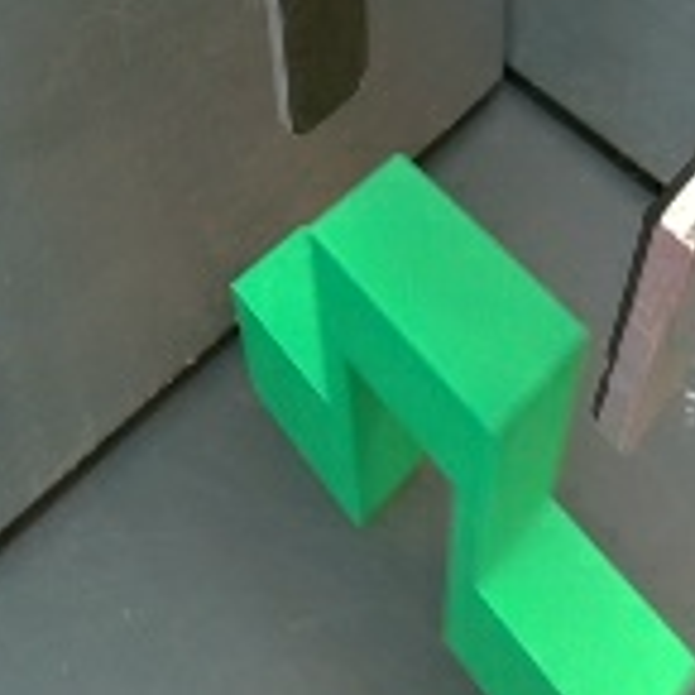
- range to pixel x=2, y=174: 25 centimetres
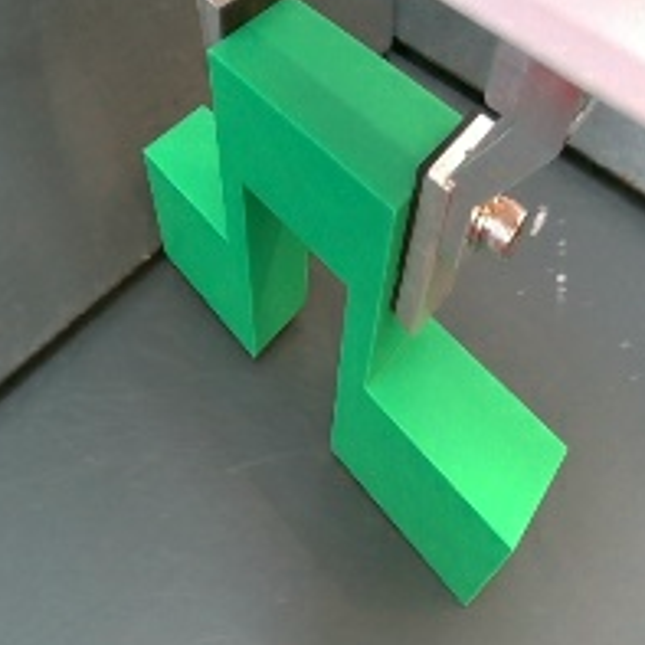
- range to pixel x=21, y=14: 20 centimetres
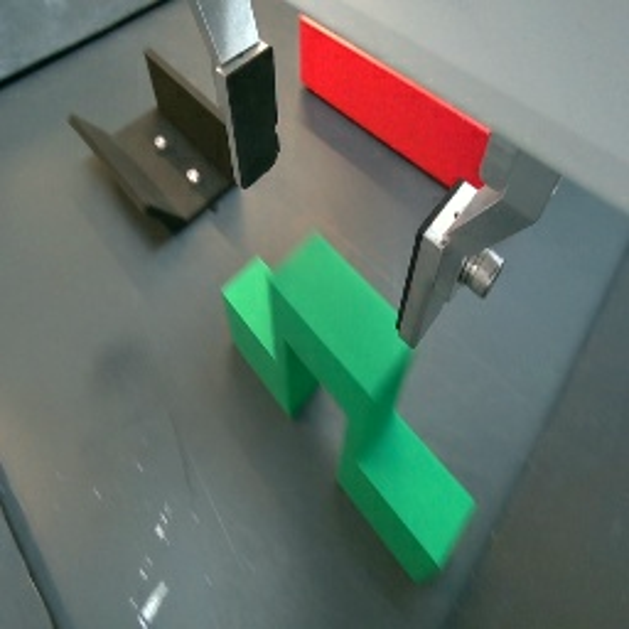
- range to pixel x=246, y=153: 16 centimetres
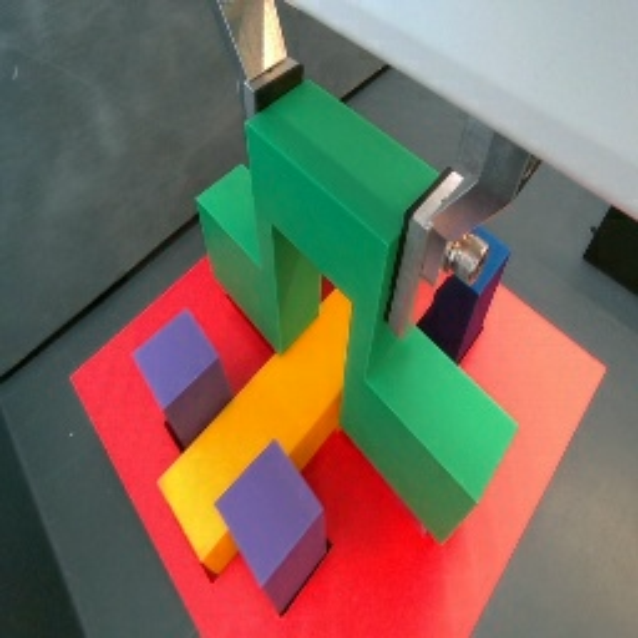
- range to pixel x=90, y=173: 33 centimetres
